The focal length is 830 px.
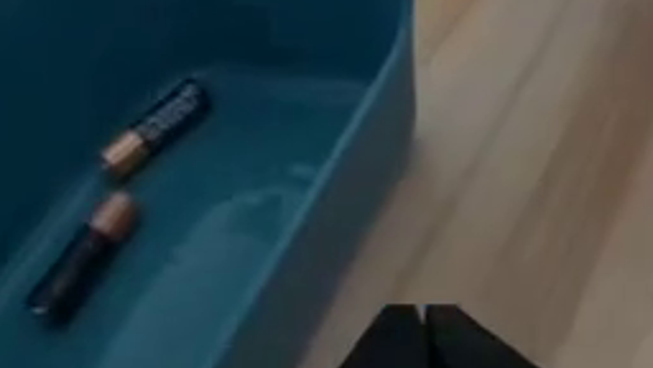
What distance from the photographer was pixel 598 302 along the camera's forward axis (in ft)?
0.74

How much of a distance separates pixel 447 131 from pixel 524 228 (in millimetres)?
53

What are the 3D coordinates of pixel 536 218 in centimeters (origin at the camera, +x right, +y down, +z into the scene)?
(6.4, 1.1, 25.1)

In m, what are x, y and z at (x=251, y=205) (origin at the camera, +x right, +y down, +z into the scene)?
(-0.026, 0.008, 0.285)

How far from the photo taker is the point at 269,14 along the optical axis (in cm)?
30.7

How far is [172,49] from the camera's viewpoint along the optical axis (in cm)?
32.8

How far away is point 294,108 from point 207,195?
0.161ft

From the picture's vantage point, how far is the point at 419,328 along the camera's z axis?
0.10 metres

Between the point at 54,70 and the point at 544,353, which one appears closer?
the point at 544,353

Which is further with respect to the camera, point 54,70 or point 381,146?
point 54,70

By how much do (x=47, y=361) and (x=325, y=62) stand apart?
0.14m

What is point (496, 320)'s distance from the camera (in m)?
0.23

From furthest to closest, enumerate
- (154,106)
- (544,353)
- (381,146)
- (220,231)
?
(154,106), (220,231), (381,146), (544,353)

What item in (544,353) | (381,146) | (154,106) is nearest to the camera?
(544,353)

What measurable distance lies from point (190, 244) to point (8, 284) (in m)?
0.07

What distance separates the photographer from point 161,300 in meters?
0.27

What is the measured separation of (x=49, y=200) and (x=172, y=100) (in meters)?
0.06

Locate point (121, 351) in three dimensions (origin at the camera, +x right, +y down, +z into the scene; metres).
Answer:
(-0.063, 0.052, 0.255)

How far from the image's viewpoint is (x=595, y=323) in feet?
0.72

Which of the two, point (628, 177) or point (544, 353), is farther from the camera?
point (628, 177)

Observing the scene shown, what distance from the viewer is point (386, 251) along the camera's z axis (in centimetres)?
25.7

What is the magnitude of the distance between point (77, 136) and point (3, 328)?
75mm

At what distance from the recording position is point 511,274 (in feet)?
0.78
